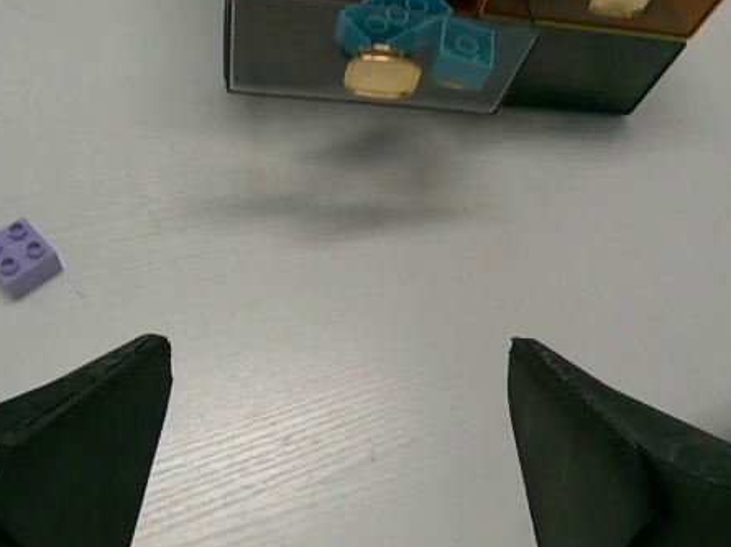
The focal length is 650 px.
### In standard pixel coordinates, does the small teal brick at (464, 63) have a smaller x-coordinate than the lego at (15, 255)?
no

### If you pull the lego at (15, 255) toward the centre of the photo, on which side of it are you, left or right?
right

